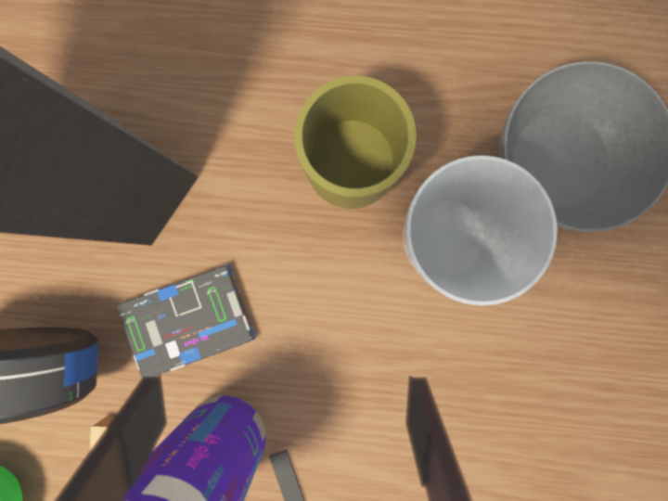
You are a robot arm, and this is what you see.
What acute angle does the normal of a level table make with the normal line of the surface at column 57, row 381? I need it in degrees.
64
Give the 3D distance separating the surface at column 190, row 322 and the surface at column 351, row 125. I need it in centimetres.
16
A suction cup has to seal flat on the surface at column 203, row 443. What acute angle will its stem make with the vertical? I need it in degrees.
90
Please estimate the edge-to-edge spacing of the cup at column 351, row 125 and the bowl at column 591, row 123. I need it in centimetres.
5
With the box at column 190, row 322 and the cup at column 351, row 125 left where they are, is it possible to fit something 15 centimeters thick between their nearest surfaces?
nope
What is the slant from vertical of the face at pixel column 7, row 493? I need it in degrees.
5
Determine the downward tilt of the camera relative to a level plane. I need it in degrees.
88
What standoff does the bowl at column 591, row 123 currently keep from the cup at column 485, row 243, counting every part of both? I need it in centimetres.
1
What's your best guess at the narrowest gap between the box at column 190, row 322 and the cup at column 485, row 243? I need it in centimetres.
11
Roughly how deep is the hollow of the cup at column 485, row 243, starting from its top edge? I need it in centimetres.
7
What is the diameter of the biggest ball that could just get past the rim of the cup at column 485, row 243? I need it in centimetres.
7
